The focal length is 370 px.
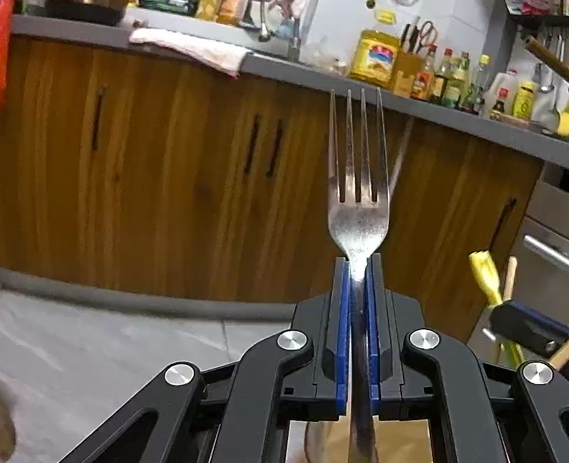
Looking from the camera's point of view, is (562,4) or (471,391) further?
(562,4)

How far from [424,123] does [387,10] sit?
2.449 ft

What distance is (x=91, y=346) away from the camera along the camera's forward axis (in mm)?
888

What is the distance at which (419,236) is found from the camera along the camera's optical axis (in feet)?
2.997

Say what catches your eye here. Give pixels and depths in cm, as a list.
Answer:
- metal fork (358, 202): 14.5 cm
- wooden cabinets (170, 167): 87.8 cm
- grey counter (294, 72): 82.2 cm

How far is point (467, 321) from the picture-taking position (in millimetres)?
724

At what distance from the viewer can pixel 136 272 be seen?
3.235 ft

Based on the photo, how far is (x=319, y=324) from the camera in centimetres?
9.2

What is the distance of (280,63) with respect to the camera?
802 millimetres

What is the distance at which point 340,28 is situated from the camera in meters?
1.295

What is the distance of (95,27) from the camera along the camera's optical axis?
2.177 ft

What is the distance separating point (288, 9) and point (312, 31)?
0.214m

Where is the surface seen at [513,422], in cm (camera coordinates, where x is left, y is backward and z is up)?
(-4.6, -6.0, -4.4)

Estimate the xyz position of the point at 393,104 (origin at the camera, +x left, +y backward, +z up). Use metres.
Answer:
(-0.292, -0.922, 0.346)

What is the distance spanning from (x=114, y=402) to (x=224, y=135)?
71.9 cm

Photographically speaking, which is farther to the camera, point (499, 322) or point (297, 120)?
point (297, 120)

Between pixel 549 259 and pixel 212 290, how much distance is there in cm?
88.1

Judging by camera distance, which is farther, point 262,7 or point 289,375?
point 262,7
